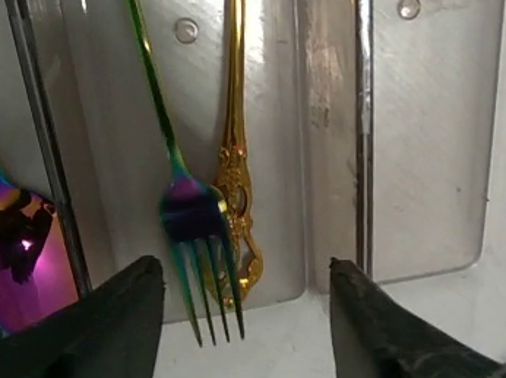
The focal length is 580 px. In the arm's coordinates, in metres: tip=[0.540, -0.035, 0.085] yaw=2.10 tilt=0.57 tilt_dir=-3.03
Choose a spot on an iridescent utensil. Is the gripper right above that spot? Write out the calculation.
Iridescent utensil: pixel (193, 209)
Where the gripper would land: (205, 188)
Offset right in the picture: about -0.005 m
Offset up in the picture: about -0.008 m
Picture right, in the arm's axes = (cos(yaw), sin(yaw)) = (cos(2.10), sin(2.10)) = (-0.505, 0.863)
Picture up, in the arm's axes = (-sin(yaw), cos(yaw)) = (-0.863, -0.505)
Move = offset right * picture right + offset up * picture up = -0.005 * (-0.505, 0.863) + (-0.008) * (-0.863, -0.505) = (0.009, 0.000) m
Goal = tip + move = (0.540, -0.035) + (0.009, 0.000) = (0.549, -0.035) m
Length of the move = sqrt(0.009^2 + 0.000^2) = 0.009 m
Lined up (within 0.02 m)? 0.009 < 0.02, so yes
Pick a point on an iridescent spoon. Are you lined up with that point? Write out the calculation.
Iridescent spoon: pixel (24, 275)
Where the gripper would land: (205, 188)
Offset right in the picture: about -0.064 m
Offset up in the picture: about -0.020 m
Picture right, in the arm's axes = (cos(yaw), sin(yaw)) = (cos(2.10), sin(2.10)) = (-0.505, 0.863)
Picture up, in the arm's axes = (-sin(yaw), cos(yaw)) = (-0.863, -0.505)
Move = offset right * picture right + offset up * picture up = -0.064 * (-0.505, 0.863) + (-0.020) * (-0.863, -0.505) = (0.050, -0.045) m
Goal = tip + move = (0.540, -0.035) + (0.050, -0.045) = (0.590, -0.080) m
Length of the move = sqrt(0.050^2 + (-0.045)^2) = 0.067 m
Lined up (within 0.02 m)? 0.067 >= 0.02, so no
